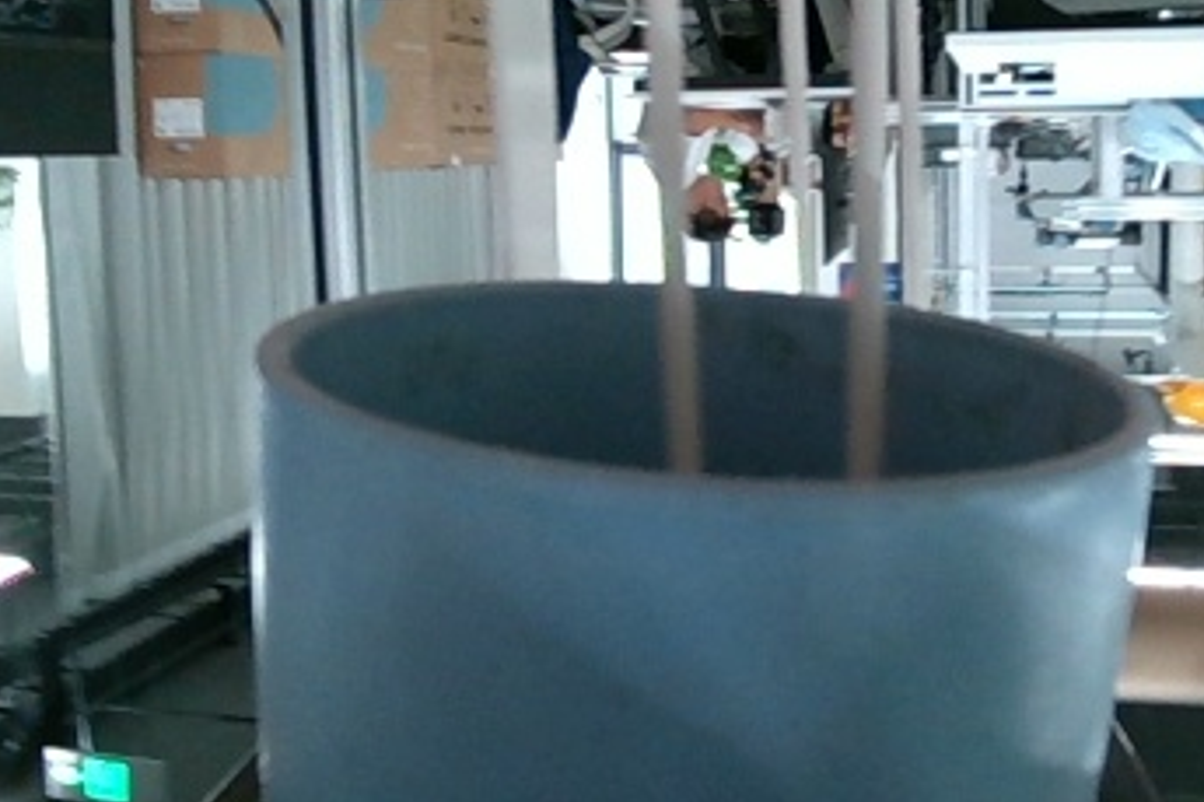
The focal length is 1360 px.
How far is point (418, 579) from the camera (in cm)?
8.7
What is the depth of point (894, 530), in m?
0.084
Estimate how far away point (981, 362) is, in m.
0.134
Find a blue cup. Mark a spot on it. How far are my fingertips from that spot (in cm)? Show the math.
Where the fingertips would meet: at (702, 777), depth ≈ 16.4 cm
Blue cup: at (680, 782), depth ≈ 8.5 cm
Forward = object depth - fingertip depth = 8.5 - 16.4 = -7.9 cm
Right of the fingertips ≈ 0.4 cm
Down from the fingertips ≈ -3.0 cm
Distance = √(forward² + right² + down²) = √((-7.9)² + 0.4² + (-3.0)²) = 8.5 cm
